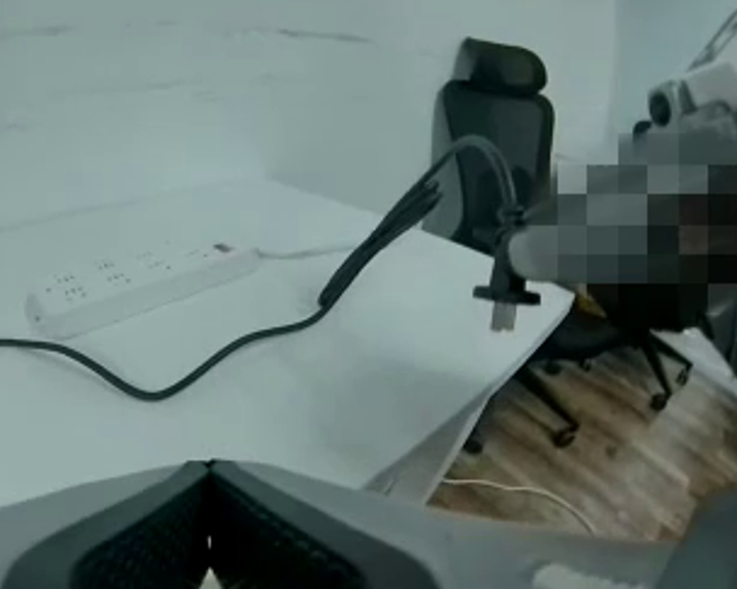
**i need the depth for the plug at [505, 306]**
19.7 centimeters.

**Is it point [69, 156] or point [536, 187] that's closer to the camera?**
Point [69, 156].

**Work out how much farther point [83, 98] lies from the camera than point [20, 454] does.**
27.5 centimeters.

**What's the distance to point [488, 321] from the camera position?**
36.5 centimeters.

